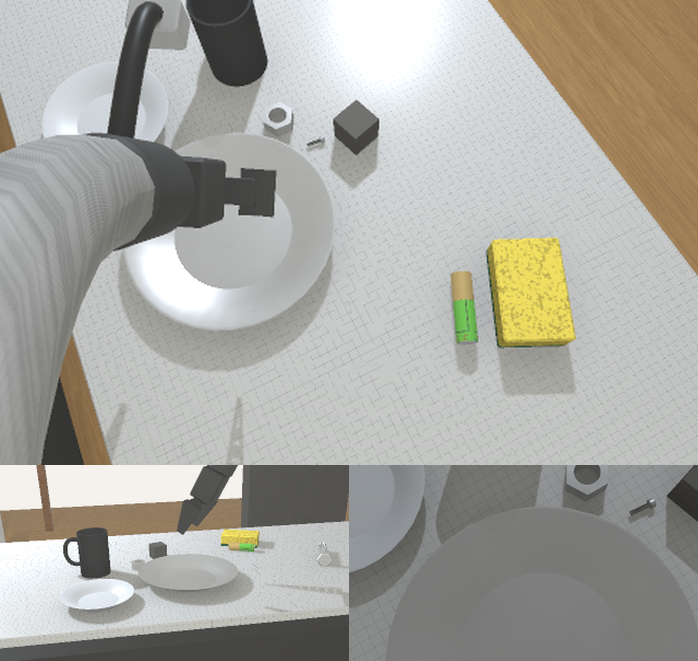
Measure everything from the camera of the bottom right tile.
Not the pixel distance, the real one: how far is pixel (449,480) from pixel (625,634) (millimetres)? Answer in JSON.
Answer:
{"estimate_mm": 188}
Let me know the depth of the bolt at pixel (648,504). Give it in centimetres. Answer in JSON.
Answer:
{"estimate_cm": 25.9}
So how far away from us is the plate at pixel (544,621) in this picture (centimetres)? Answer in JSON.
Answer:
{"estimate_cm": 25.6}
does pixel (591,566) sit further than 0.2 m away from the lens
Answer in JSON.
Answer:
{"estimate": true}
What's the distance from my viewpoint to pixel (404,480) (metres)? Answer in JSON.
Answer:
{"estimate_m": 0.275}
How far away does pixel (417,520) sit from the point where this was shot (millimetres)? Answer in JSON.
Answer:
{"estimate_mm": 280}
